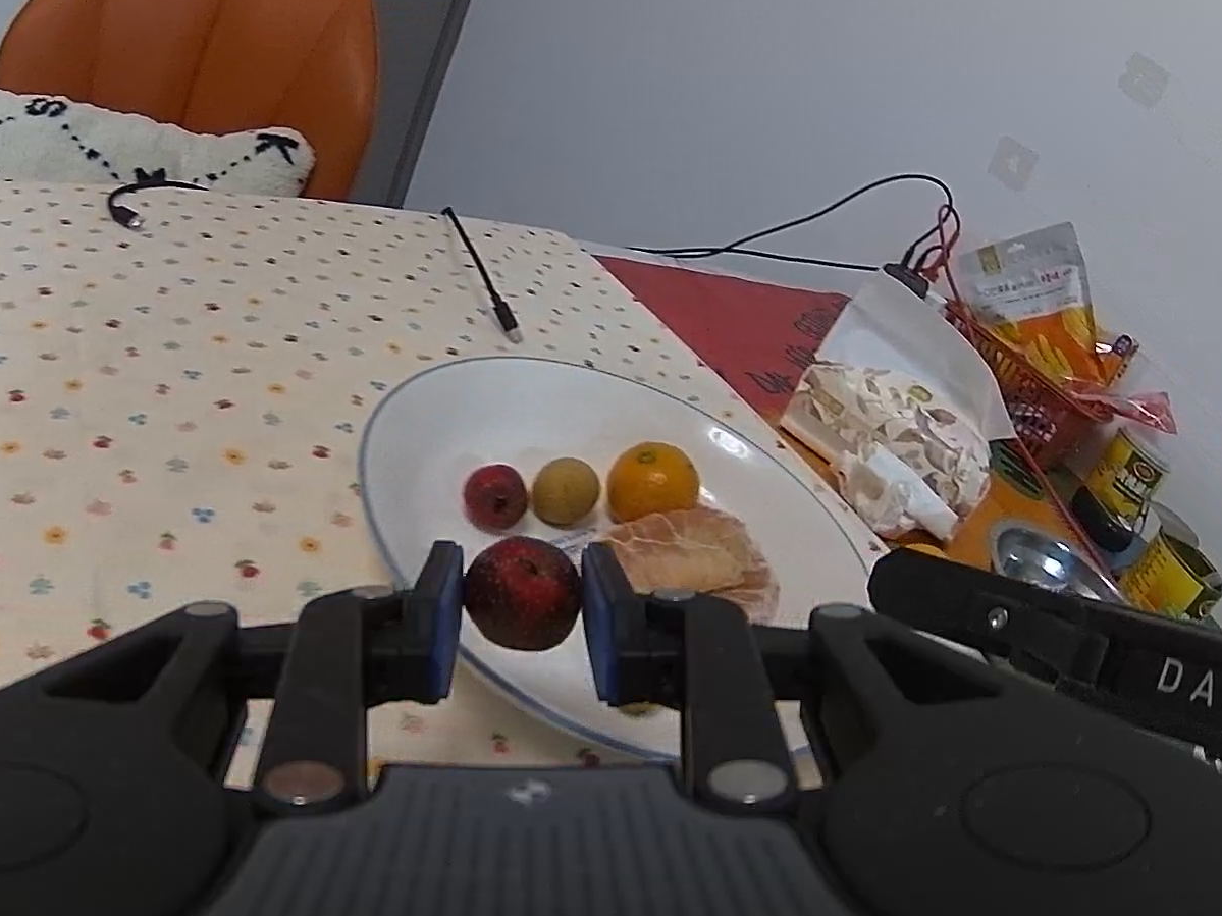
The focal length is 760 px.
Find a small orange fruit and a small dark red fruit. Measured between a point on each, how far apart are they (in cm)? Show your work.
Small orange fruit: pixel (650, 480), depth ~ 30.0 cm
Small dark red fruit: pixel (521, 590), depth ~ 13.5 cm
Offset in the image plane ~ 5.1 cm
Depth offset = 30.0 - 13.5 = 16.5 cm
Straight-line distance = sqrt(offset in the image plane**2 + depth offset**2) = sqrt(5.1**2 + 16.5**2) = 17.3 cm
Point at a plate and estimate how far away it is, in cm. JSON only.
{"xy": [464, 415], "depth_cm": 31.1}
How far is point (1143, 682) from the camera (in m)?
0.093
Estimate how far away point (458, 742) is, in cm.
20.6
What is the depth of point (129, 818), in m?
0.050
